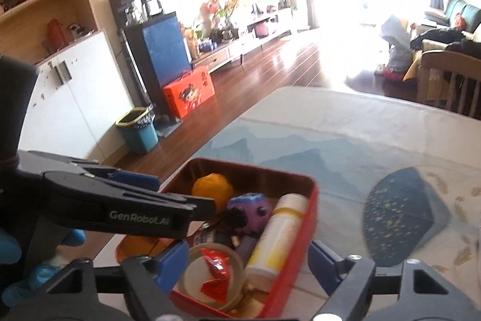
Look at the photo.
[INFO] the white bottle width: 1.3in
